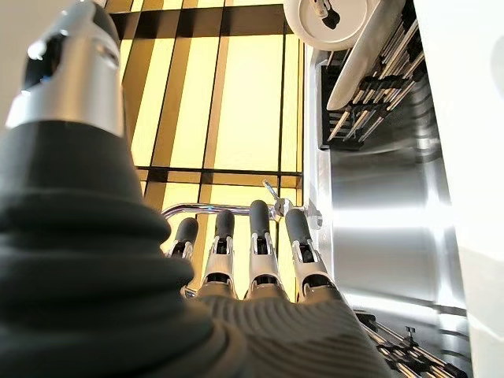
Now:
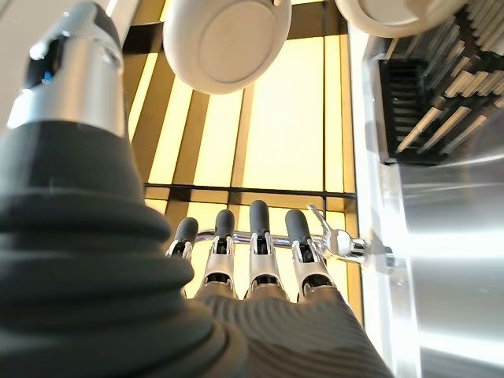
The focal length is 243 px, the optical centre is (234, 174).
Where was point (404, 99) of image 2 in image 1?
hidden
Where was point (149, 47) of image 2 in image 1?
[122, 34]
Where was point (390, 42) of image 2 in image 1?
[329, 51]
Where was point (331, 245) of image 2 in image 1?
[280, 212]
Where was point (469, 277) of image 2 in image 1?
[366, 227]
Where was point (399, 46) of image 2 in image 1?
[337, 56]
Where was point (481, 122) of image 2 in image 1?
[380, 121]
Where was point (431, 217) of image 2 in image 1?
[345, 187]
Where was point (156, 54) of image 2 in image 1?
[130, 41]
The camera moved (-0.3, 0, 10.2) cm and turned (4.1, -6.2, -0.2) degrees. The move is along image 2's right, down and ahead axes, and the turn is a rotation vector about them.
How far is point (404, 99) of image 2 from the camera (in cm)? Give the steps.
In image 1: hidden, so can't triangulate
Depth by eye ≈ 42.2 cm
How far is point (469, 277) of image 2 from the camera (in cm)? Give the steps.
In image 1: (366, 227)
Lens distortion: small
Corrected for the turn = (366, 227) rotated by (-4.1, 6.2, 0.2) degrees = (405, 251)
Disparity in x = 405 - 469 = -64 px
Pixels from centre = 405 - 234 = 171 px
Depth = (focal length × move right - pixels from centre × move ahead) / disparity = (243 × (-0.3) - 171 × 10.2) / (-64) = (-72.9 - 1744.2) / (-64) = -1817.1 / (-64) = 28.4 cm
